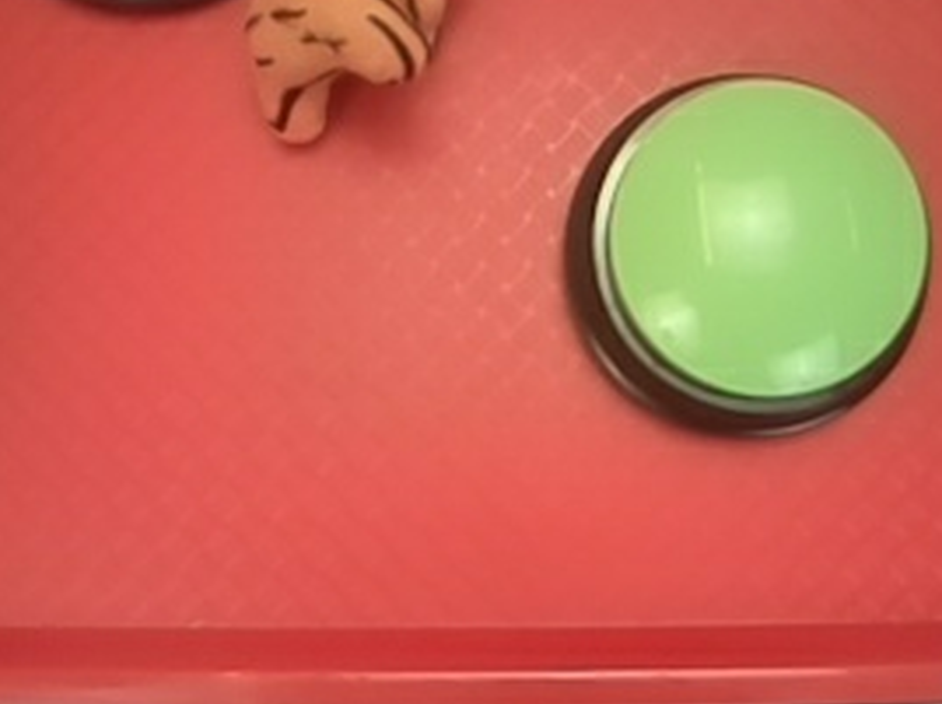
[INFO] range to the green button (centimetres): 25.0
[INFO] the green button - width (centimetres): 7.3
